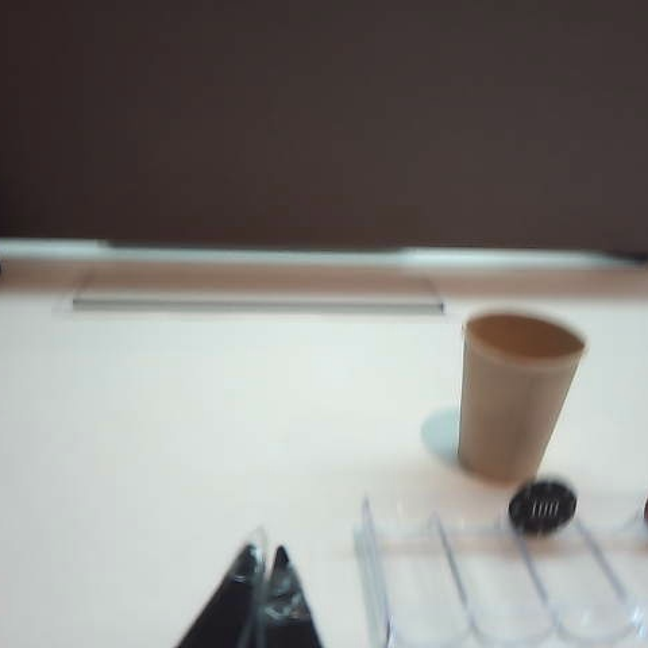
**A card covers exactly one half of the image, right or left. Which half must it be if the tan paper cup is showing?**
Left.

**To hold on to the tan paper cup with a single half-width crop, which side should I cut away, left or right?**
Left.

